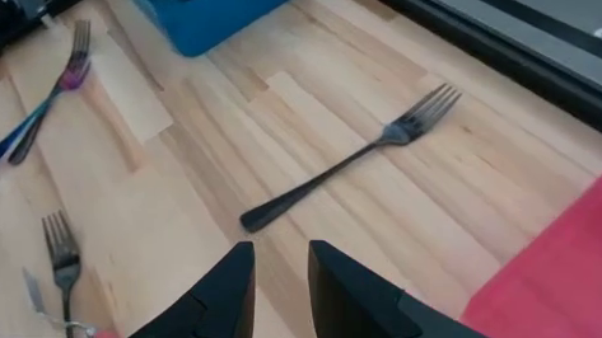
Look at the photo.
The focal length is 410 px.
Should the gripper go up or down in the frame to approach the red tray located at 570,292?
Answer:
Down.
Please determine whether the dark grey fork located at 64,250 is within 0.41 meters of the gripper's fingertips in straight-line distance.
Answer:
Yes.
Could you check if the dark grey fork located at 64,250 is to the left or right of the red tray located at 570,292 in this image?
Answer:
Left.
